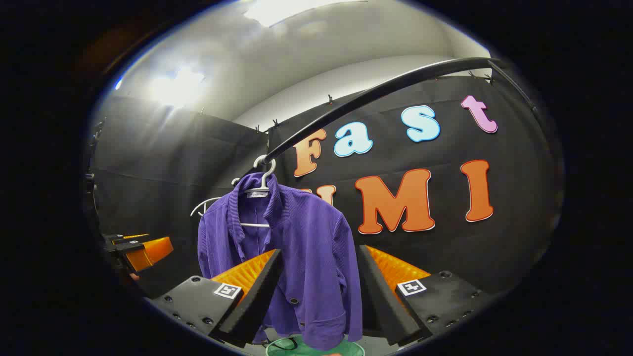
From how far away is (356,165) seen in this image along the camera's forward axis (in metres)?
0.849

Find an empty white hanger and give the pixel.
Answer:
(204, 203)

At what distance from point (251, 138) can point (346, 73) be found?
1.503m

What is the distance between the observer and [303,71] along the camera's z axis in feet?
5.761

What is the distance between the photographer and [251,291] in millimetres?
68

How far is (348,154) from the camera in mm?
892

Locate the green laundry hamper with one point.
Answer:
[316,348]

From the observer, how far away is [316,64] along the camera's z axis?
5.258ft

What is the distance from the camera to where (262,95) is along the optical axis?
2.160 metres

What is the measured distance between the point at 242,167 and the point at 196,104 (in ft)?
7.202

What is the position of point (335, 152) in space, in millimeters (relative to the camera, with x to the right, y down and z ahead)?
(107, -207, 949)

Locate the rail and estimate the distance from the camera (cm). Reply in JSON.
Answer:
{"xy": [371, 94], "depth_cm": 15.5}

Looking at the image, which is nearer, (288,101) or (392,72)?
(392,72)

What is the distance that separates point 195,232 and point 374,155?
1.175m

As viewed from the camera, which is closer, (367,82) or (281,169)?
(281,169)

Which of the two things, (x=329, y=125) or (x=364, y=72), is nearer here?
(x=329, y=125)

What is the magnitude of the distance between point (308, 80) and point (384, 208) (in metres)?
2.190

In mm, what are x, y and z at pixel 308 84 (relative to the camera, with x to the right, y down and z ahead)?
(-130, -1563, 1849)

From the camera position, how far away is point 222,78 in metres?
1.536

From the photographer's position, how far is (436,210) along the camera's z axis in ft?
1.879
